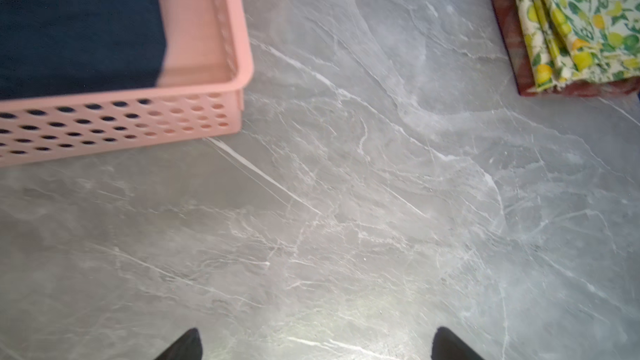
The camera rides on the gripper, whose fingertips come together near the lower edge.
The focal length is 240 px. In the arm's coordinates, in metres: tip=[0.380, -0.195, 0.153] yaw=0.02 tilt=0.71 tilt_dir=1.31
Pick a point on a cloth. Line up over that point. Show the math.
Cloth: at (64, 46)
Going straight down, the gripper lands at: (282, 295)
Offset right in the image: about -0.182 m
Offset up in the image: about 0.188 m
Image right, in the arm's axes = (cos(yaw), sin(yaw)) = (cos(0.02), sin(0.02)) = (1.000, 0.020)
Image up, in the arm's axes = (-sin(yaw), cos(yaw)) = (-0.020, 1.000)
Move = offset right * image right + offset up * image up = -0.182 * (1.000, 0.020) + 0.188 * (-0.020, 1.000) = (-0.186, 0.184) m
Goal = tip + move = (0.380, -0.195) + (-0.186, 0.184) = (0.194, -0.011) m
Length of the move = sqrt((-0.186)^2 + 0.184^2) = 0.262 m
Lined up to begin with (within 0.02 m)? 0.262 >= 0.02, so no
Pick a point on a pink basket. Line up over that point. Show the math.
Pink basket: at (43, 128)
Going straight down, the gripper lands at: (282, 295)
Offset right in the image: about -0.169 m
Offset up in the image: about 0.112 m
Image right, in the arm's axes = (cos(yaw), sin(yaw)) = (cos(0.02), sin(0.02)) = (1.000, 0.020)
Image up, in the arm's axes = (-sin(yaw), cos(yaw)) = (-0.020, 1.000)
Move = offset right * image right + offset up * image up = -0.169 * (1.000, 0.020) + 0.112 * (-0.020, 1.000) = (-0.171, 0.109) m
Goal = tip + move = (0.380, -0.195) + (-0.171, 0.109) = (0.209, -0.086) m
Length of the move = sqrt((-0.171)^2 + 0.109^2) = 0.203 m
Lined up to begin with (within 0.02 m)? 0.203 >= 0.02, so no
